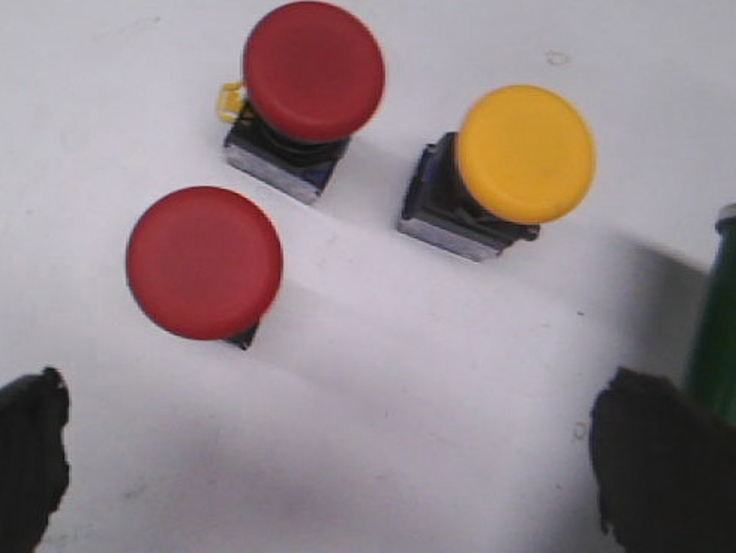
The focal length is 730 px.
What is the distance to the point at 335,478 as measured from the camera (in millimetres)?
249

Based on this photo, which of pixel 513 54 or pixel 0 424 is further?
pixel 513 54

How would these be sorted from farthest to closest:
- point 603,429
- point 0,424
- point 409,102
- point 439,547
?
point 409,102 → point 439,547 → point 603,429 → point 0,424

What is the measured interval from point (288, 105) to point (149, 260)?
0.173ft

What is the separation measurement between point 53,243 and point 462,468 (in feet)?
0.521

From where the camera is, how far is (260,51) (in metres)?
0.188

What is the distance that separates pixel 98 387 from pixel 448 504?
0.124 meters

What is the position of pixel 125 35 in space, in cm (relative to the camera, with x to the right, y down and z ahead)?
(-8.7, -8.6, 25.8)

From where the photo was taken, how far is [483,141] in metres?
0.197

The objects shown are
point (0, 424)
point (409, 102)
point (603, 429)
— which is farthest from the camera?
point (409, 102)

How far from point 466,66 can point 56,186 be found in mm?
156

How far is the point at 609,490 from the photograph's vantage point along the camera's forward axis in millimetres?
103

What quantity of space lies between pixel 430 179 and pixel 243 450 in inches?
4.28

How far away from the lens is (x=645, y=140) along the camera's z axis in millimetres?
288

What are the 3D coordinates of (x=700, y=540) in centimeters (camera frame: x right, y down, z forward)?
(3.6, 2.9, 8.3)

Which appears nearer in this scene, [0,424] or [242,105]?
[0,424]

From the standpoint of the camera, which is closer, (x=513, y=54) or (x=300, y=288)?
(x=300, y=288)

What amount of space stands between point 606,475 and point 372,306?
0.160m

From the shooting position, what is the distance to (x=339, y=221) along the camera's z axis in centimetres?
26.3

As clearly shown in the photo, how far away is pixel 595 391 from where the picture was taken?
0.886ft

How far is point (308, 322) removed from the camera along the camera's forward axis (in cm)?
25.5

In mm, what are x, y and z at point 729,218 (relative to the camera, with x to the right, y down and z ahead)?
(107, -17, 224)

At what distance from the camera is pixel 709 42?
30.0 cm
